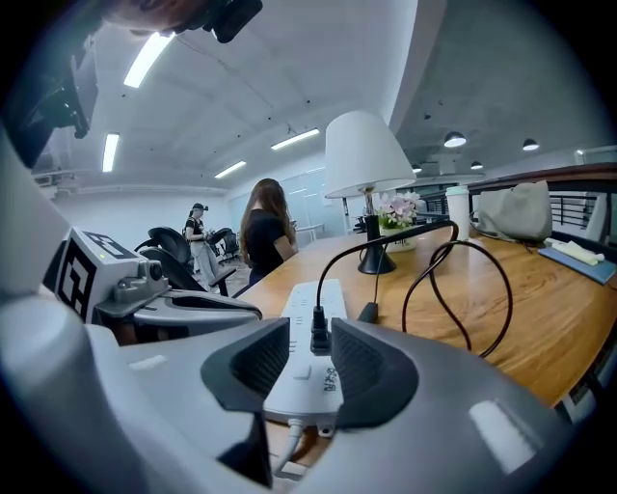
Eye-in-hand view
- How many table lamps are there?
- There is one table lamp.
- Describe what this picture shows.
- A gripper is holding a black plug at a white power strip on a wooden table with a lamp, flowers and a bag, while two people are in the office behind.
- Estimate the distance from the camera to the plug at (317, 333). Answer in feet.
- Approximately 0.4 feet.
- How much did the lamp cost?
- Can't tell from the photo.
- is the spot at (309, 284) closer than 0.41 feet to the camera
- No.
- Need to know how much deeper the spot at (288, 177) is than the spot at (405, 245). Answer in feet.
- Approximately 12.7 feet.
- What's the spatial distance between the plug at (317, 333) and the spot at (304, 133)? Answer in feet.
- Approximately 12.0 feet.
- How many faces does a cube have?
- A cube has six faces.
